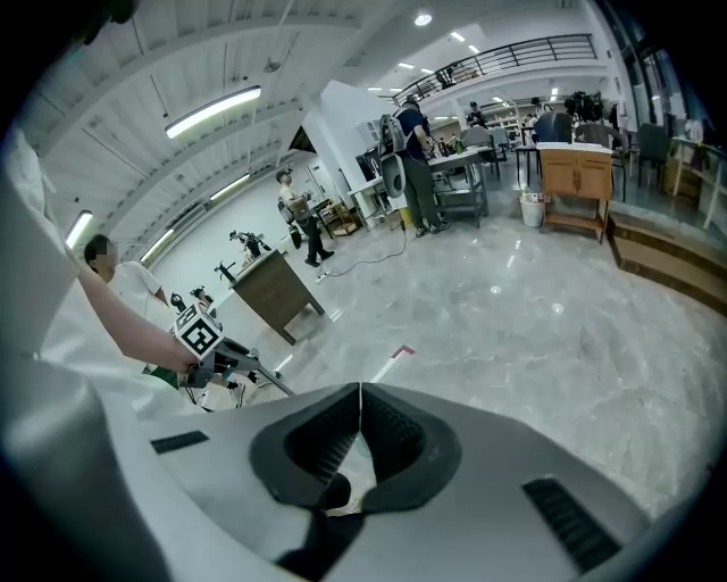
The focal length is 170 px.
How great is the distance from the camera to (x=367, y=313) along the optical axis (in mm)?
1374

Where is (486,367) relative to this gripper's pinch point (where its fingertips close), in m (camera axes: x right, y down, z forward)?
(0.596, 0.281, 0.581)

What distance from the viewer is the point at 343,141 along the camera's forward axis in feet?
7.676

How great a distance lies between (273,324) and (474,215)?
8.196 ft

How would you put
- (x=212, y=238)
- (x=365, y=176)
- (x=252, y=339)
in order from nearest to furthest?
(x=252, y=339), (x=365, y=176), (x=212, y=238)

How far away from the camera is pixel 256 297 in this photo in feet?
3.991

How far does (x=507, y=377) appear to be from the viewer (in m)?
0.604

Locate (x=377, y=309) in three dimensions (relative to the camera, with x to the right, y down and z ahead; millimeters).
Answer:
(111, 94, 1353)

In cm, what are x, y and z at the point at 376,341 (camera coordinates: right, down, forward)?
(8.6, 29.2, 112.7)

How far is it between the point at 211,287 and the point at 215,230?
150.0 cm

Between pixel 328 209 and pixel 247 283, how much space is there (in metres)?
3.001

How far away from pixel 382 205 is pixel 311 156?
12.806ft

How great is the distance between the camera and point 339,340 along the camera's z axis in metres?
1.289

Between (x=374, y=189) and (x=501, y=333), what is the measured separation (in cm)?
241.3

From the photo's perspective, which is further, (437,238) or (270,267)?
(437,238)

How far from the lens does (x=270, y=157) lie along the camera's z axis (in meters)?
3.390

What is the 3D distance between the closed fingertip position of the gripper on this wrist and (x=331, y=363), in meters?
1.143

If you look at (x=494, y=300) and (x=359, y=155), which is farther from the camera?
(x=359, y=155)

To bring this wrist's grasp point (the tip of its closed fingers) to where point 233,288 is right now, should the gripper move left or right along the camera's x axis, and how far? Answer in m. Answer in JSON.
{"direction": "left", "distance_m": 0.954}

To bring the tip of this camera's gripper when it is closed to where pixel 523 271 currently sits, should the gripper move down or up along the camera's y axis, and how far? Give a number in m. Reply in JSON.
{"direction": "up", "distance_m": 0.244}

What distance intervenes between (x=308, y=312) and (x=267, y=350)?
1.974 feet

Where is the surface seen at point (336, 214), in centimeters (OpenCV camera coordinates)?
(-60.6, -188.5, 361.4)

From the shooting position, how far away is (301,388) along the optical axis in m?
1.093

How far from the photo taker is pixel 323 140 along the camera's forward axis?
8.425ft

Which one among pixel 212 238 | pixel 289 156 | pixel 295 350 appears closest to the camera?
pixel 295 350

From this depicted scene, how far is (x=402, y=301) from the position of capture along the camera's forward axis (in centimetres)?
129.3

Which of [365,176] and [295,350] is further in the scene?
[365,176]
